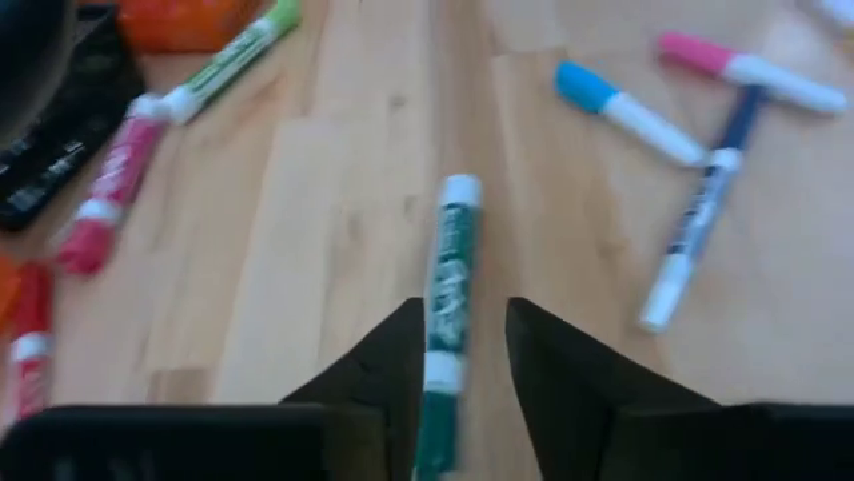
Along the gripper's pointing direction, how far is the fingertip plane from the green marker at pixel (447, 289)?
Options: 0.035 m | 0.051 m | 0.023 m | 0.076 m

0.051 m

